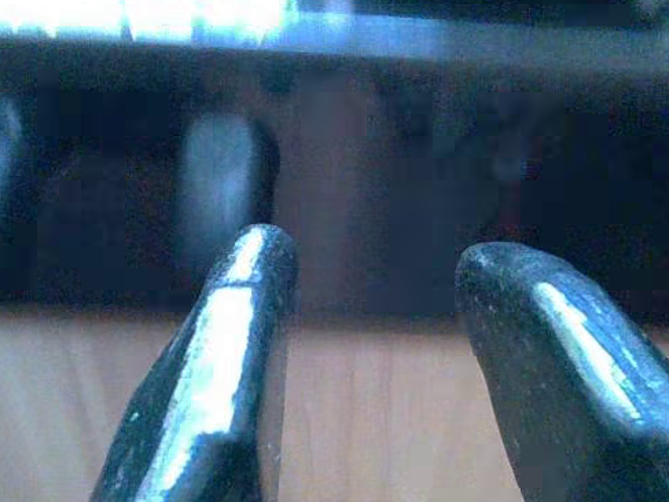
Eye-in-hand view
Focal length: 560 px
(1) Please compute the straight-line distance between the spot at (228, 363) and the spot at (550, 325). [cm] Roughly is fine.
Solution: 4 centimeters
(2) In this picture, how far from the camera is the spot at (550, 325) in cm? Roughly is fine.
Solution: 7 centimeters
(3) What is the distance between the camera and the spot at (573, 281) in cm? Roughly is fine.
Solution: 7 centimeters
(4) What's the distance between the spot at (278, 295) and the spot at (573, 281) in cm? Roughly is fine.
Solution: 4 centimeters
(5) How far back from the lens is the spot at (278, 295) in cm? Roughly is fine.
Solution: 8 centimeters
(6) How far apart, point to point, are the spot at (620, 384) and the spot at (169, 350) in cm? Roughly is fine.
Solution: 5 centimeters
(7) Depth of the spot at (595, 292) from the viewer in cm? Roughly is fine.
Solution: 7 centimeters
